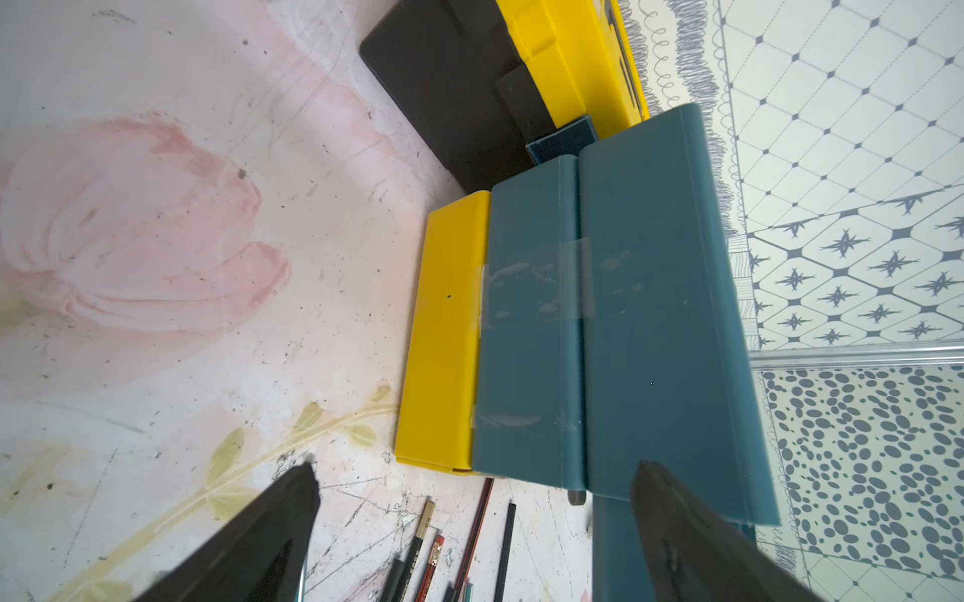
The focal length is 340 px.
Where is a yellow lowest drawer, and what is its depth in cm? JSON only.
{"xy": [433, 442], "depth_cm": 23.5}
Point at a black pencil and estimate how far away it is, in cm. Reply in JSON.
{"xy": [510, 517], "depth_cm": 36.6}
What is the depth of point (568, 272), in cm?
21.3
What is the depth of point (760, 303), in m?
0.65
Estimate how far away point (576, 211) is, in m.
0.23
